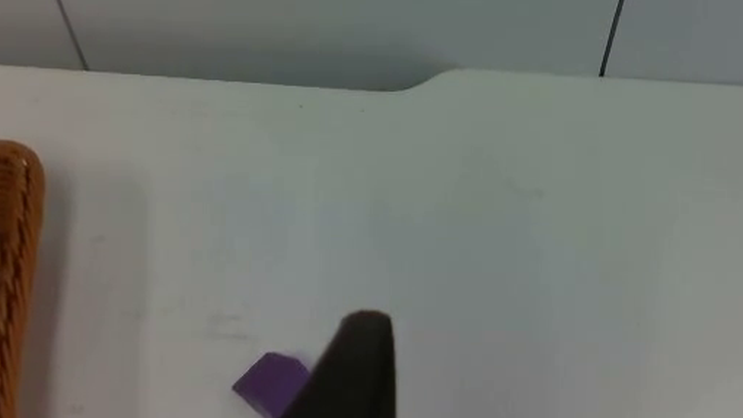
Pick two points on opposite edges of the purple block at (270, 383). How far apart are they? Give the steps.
Real size: about 3.6 cm
Opposite edges: (251, 406), (294, 358)
Size in the image = sqrt((294 - 251)^2 + (406 - 358)^2) = 64 px
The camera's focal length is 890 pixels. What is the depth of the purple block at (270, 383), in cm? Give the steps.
Depth = focal length * real size / size in the image = 890 * 3.6 / 64 = 50.1 cm
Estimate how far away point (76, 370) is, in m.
0.518
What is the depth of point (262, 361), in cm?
52.0
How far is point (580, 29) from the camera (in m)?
0.643
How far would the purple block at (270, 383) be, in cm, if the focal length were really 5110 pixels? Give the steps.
Depth = focal length * real size / size in the image = 5110 * 3.6 / 64 = 287.4 cm
